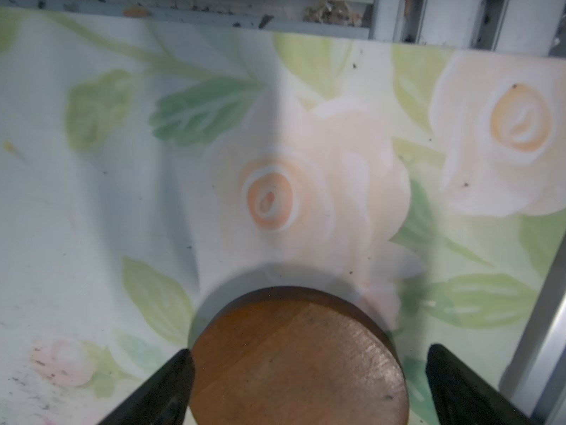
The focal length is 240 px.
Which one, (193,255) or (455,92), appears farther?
(193,255)

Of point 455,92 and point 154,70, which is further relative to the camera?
point 154,70

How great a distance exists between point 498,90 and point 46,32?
17.7cm

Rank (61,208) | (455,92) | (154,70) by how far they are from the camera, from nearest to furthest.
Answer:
(455,92) < (154,70) < (61,208)

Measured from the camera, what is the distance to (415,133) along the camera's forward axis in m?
0.087

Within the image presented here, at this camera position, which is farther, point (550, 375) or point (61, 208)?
point (61, 208)

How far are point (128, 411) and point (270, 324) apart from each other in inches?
2.09

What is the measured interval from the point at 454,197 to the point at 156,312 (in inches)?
6.00

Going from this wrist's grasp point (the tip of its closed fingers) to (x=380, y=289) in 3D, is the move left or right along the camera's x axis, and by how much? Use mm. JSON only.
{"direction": "right", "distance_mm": 35}

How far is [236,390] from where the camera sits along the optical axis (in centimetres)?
12.0

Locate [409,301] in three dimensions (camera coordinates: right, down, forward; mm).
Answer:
(57, 38, 101)

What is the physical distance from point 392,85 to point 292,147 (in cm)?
4.3

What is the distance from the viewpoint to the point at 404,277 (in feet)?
0.325

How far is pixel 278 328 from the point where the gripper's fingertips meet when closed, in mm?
18

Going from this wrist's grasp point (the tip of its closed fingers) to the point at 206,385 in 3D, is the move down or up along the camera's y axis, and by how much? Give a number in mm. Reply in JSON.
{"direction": "down", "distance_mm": 28}

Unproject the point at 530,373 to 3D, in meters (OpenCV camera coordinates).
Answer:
(0.112, 0.068, 0.094)

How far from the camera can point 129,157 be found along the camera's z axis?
116 mm

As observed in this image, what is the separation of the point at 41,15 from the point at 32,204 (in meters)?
0.079

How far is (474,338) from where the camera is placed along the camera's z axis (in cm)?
9.8

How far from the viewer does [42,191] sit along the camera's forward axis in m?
0.131

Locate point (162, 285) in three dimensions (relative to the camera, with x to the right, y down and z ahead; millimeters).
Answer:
(-61, 36, 129)

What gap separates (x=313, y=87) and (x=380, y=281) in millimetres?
81

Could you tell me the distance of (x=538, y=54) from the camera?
8.0cm

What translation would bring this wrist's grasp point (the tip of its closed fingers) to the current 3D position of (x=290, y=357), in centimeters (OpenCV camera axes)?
(-0.5, 0.8, 1.6)

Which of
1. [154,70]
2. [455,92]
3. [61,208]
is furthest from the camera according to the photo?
[61,208]

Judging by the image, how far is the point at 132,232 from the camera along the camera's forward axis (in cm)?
12.5

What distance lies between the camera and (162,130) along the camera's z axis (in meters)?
0.110
